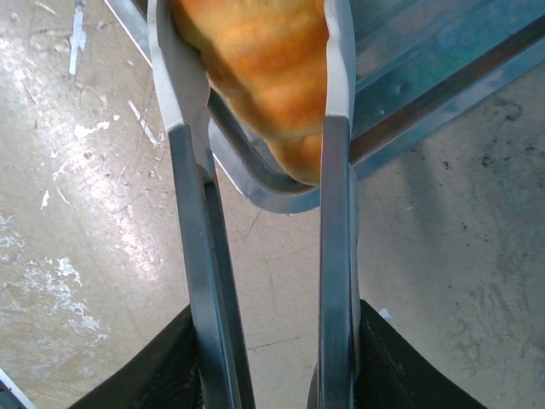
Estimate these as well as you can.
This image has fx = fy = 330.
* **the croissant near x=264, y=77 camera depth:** 132 millimeters.
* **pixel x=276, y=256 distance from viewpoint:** 207 millimeters.
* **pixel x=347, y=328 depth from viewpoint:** 78 millimeters.
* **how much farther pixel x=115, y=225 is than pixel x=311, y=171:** 42 millimeters.
